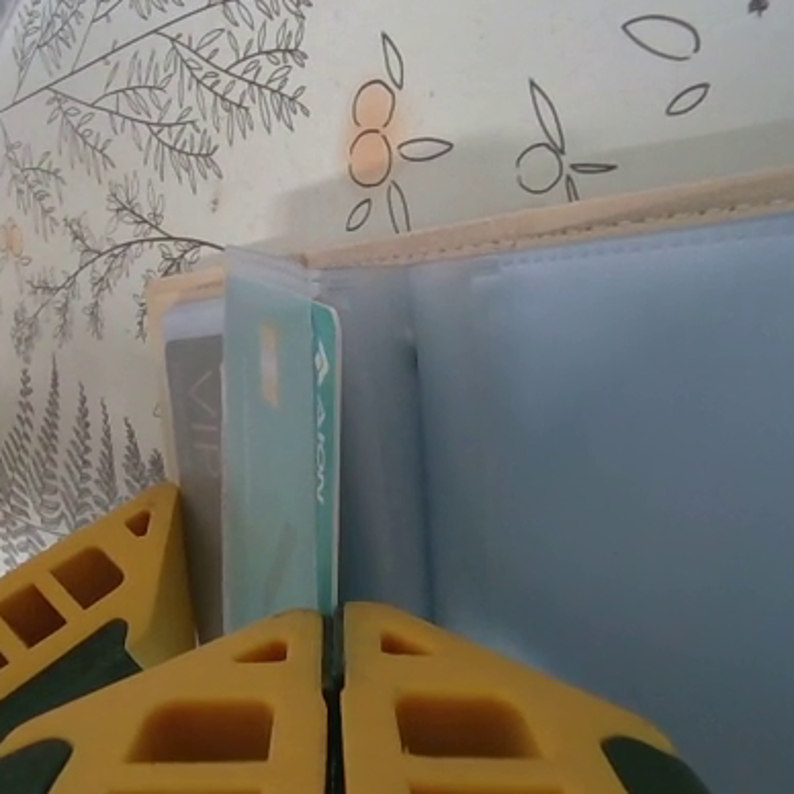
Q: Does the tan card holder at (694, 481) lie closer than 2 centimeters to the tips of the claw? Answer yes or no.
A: no
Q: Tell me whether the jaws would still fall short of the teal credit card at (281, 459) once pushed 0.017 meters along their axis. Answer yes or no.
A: yes
